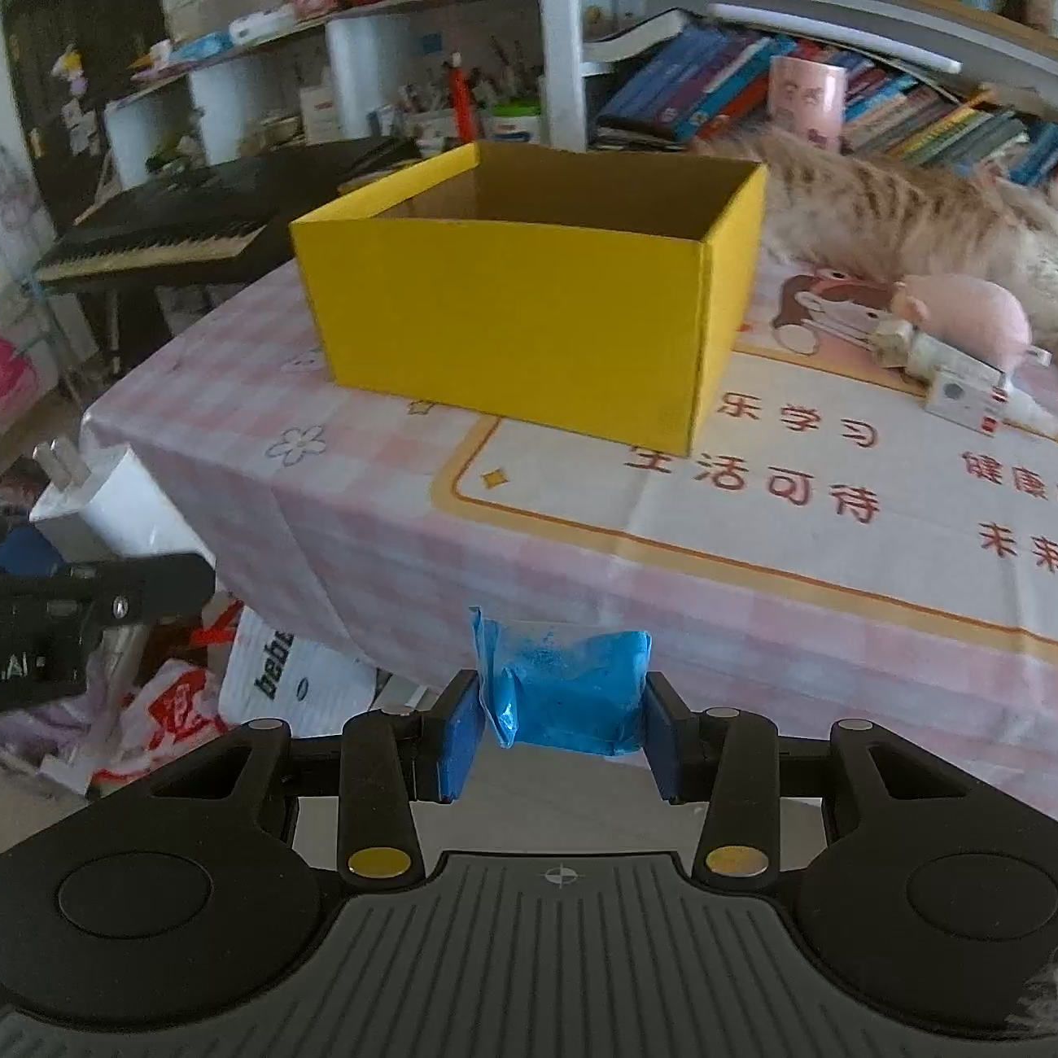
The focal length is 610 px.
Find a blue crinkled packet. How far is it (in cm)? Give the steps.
Location: (554, 684)
Opposite edges: (479, 676), (642, 690)
Apparent span = sqrt((642 - 479)^2 + (690 - 676)^2) = 164 px
True span ≈ 3.4 cm
Depth = focal length * true span / apparent span = 610 * 3.4 / 164 = 12.6 cm
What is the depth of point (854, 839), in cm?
5.7
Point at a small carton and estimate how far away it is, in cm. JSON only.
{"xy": [518, 281], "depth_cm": 26.6}
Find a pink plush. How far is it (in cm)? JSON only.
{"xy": [970, 313], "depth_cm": 32.9}
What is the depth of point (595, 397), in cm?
30.1
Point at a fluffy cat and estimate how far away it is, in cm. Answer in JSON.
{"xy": [880, 218], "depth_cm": 42.6}
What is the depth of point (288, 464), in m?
0.32
